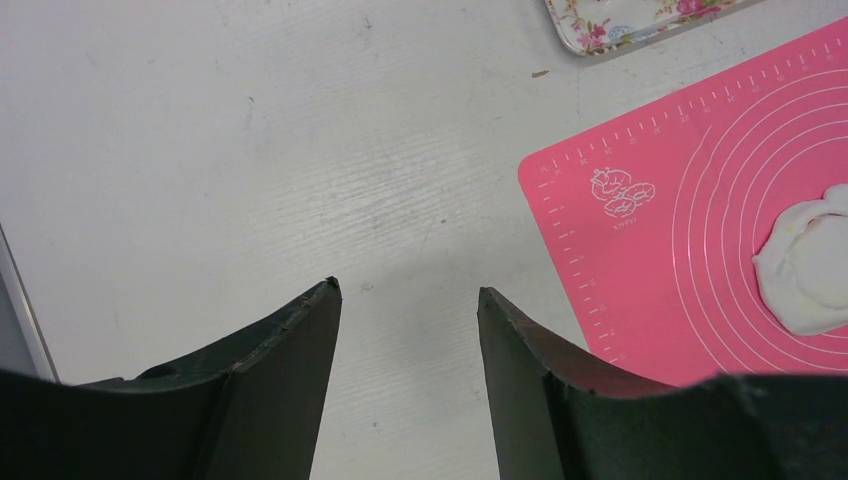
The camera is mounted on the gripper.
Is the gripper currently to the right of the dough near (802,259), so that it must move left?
No.
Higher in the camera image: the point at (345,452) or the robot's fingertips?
The robot's fingertips.
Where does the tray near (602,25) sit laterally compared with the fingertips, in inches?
Right 5.1 inches.
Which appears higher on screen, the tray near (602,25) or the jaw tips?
The tray near (602,25).
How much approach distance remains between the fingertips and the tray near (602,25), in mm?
Around 229 millimeters.
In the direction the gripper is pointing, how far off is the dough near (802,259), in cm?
Around 10.6 centimeters.
